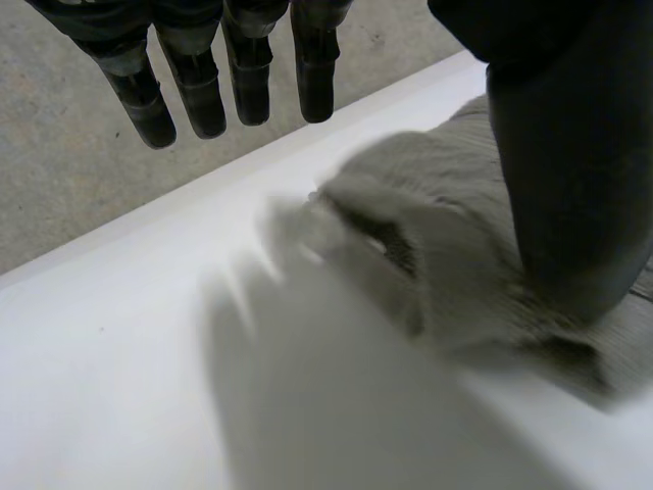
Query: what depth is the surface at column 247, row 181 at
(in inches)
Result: The surface at column 247, row 181 is at a depth of 19.7 inches.
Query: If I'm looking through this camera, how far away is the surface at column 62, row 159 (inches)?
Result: The surface at column 62, row 159 appears at a camera distance of 20.9 inches.
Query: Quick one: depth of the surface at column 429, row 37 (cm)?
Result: The surface at column 429, row 37 sits 67.4 centimeters from the camera.
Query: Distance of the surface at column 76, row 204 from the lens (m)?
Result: The surface at column 76, row 204 appears at a camera distance of 0.551 meters.
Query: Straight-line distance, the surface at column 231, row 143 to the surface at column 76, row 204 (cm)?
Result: The surface at column 231, row 143 and the surface at column 76, row 204 sit about 23.2 centimeters from each other.
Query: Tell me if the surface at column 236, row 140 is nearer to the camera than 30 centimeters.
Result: Nope.
